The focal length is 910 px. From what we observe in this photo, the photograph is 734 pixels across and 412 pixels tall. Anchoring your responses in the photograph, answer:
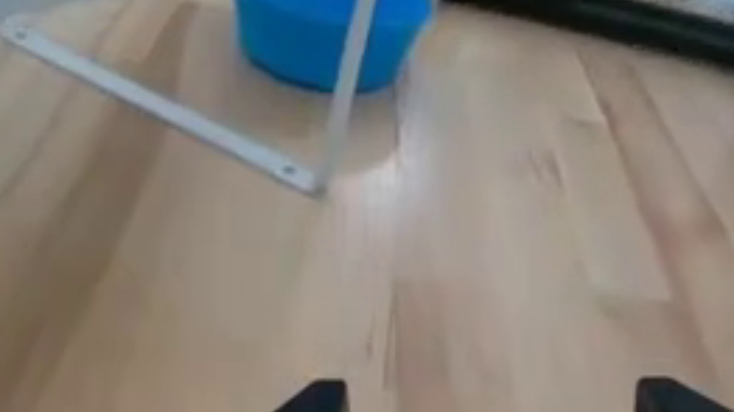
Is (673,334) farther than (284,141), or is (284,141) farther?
(284,141)

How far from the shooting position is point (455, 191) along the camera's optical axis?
45.4 cm

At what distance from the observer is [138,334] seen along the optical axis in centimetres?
31.7

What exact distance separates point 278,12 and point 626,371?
0.264m

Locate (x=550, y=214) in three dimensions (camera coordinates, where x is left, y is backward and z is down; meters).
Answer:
(-0.093, -0.457, 0.005)

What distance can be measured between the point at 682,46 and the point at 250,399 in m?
0.557

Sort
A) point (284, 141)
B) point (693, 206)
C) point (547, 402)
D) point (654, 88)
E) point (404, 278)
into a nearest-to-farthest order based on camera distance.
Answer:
point (547, 402), point (404, 278), point (284, 141), point (693, 206), point (654, 88)

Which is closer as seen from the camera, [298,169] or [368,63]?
[298,169]

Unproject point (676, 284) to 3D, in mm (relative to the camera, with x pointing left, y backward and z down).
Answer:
(-149, -426, 38)

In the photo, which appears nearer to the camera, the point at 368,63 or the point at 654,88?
the point at 368,63

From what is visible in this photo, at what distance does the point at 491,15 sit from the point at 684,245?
30.7cm

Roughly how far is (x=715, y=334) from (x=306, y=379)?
0.644 feet

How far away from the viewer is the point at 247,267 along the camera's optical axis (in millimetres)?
363

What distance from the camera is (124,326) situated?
1.045 ft

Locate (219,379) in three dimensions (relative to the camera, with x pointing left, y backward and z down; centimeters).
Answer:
(4.9, -30.7, 5.9)

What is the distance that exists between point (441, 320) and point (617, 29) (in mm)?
441

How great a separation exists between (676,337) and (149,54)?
313mm

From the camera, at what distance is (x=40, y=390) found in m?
0.285

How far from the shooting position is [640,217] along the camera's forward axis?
1.569ft

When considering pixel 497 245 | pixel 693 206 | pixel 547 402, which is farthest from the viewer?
pixel 693 206

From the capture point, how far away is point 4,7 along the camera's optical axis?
213 millimetres

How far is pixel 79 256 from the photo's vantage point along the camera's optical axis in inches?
13.64

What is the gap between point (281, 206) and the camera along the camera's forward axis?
40.7 cm
